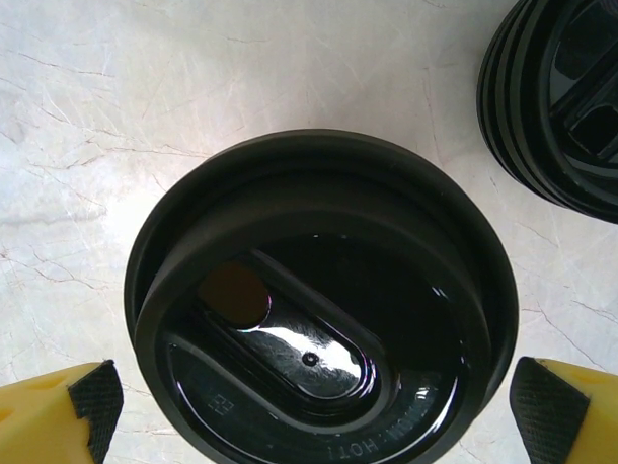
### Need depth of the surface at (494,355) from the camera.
~8.7 cm.

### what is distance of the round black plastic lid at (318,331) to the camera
~7.9 cm.

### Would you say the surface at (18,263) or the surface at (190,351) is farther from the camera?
The surface at (18,263).

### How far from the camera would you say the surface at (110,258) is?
~21.4 cm.

